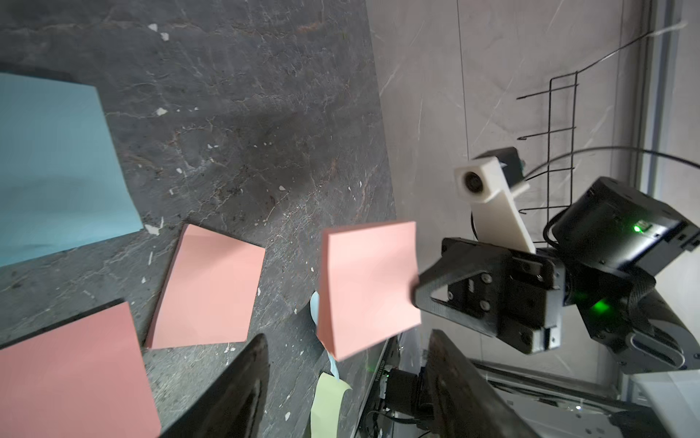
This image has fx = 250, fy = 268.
If the blue page at column 66, row 206 and the pink page at column 207, row 297 were towed in a line straight toward the camera, would the pink page at column 207, row 297 be in front?

No.

Scanning the photo from the right edge inward, does the blue page at column 66, row 206 show up earlier than the pink page at column 207, row 297?

No.

When the blue page at column 66, row 206 is pulled away from the pink page at column 207, row 297, which side of the blue page at column 66, row 206 goes first, right or left?

Left.

To make 'the pink page at column 207, row 297 is ___ the camera than the blue page at column 66, row 206' false, which would you put in the blank, closer to or farther from?

Closer to.

